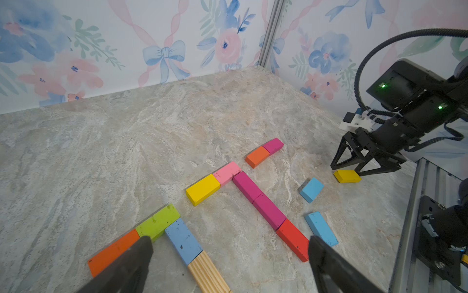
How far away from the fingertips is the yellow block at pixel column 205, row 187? My estimate: 22.3cm.
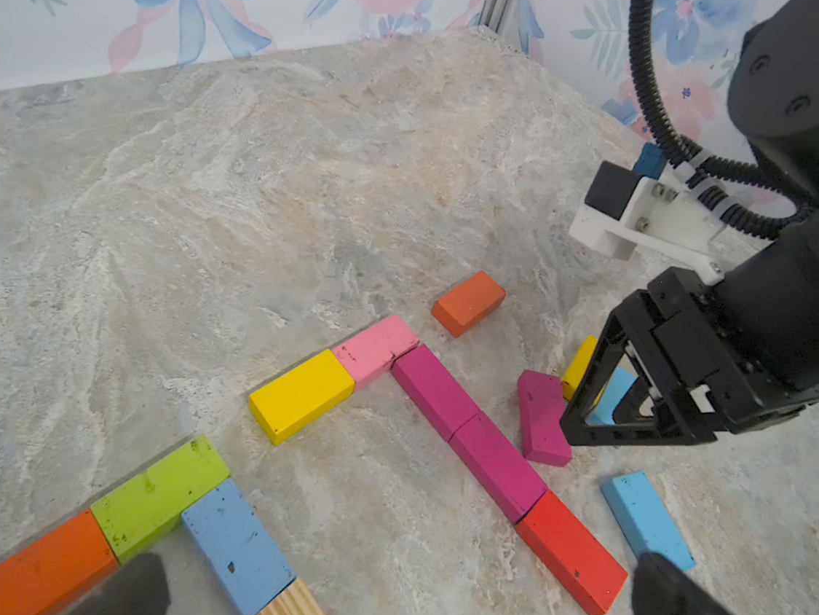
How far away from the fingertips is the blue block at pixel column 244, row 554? My estimate: 18.2cm.
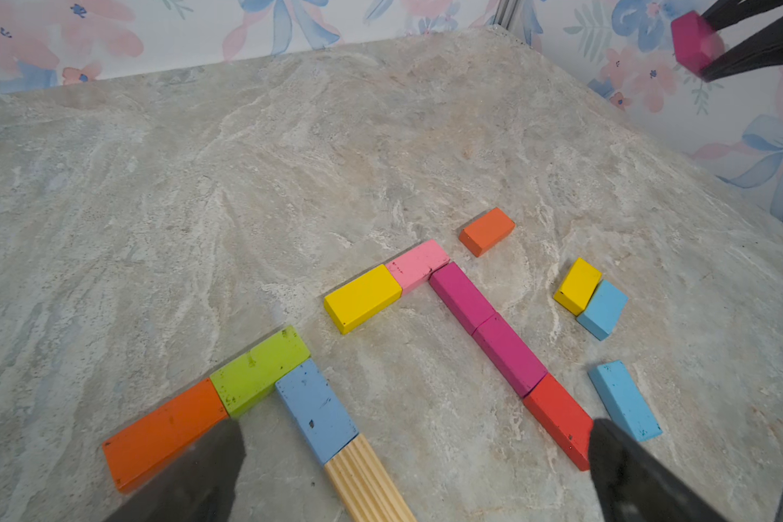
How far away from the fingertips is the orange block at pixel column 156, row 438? My estimate: 21.1cm.
